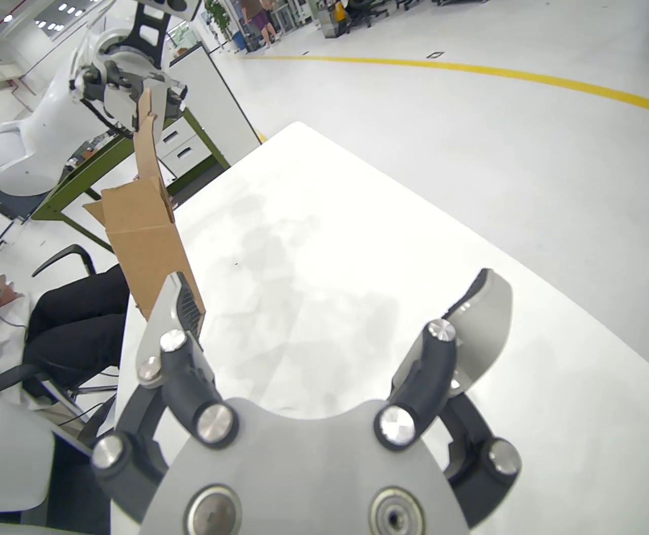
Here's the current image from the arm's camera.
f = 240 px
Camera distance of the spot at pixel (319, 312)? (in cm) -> The spot at pixel (319, 312) sits about 31.9 centimetres away.
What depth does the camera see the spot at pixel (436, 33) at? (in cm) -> 207.3 centimetres or so.
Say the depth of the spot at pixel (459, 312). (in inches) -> I'd estimate 3.2 inches.
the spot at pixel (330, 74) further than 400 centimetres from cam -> no
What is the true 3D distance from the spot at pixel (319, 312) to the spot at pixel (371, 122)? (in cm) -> They're about 170.0 centimetres apart.
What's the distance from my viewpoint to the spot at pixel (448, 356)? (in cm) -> Approximately 7.1 centimetres.
